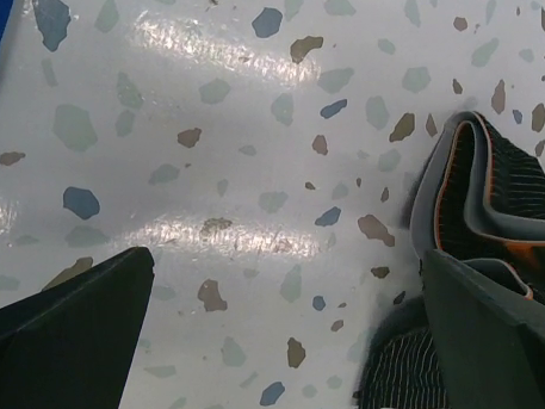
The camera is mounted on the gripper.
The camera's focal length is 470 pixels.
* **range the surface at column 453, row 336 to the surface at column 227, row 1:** 16.5 centimetres
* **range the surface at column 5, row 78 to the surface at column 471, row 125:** 22.5 centimetres
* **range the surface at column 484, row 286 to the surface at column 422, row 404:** 22.6 centimetres
